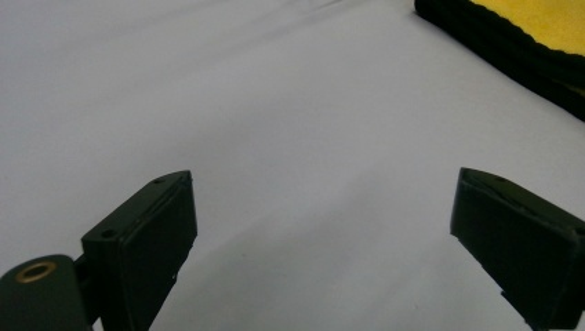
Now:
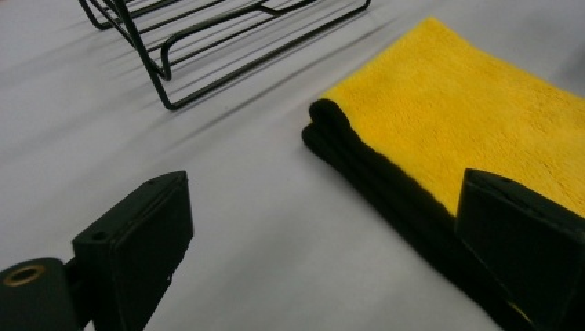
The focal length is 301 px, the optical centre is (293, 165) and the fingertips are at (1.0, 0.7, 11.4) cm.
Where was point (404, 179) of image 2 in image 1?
[509, 23]
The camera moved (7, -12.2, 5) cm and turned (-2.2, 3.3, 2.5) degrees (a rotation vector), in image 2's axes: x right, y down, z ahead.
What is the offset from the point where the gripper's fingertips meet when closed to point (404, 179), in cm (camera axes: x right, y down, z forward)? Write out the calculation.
Match in image 1: (509, 23)
Lens distortion: small
Corrected for the turn = (509, 23) rotated by (2.2, -3.3, -2.5) degrees = (481, 6)
Shift in y = 6 - 179 = -173 px
Pixels from centre = 6 - 165 = -159 px
Depth = (focal length * move down - pixels from centre * move ahead) / shift = (301 * (-12.2) - (-159) * 5) / (-173) = (-3672.2 - (-795)) / (-173) = -2877.2 / (-173) = 16.6 cm
Right of the camera = (x - centre x) * depth / focal length = (404 - 293) * 16.6 / 301 = 6.1 cm
Down from the camera = (y - centre y) * depth / focal length = (179 - 165) * 16.6 / 301 = 0.8 cm
Offset = (right, down, depth) - fingertips = (6.1, 0.8, 16.6) - (1.0, 0.7, 11.4) = (5.1, 0.1, 5.2) cm
Would closing now pinch that exact spot? no
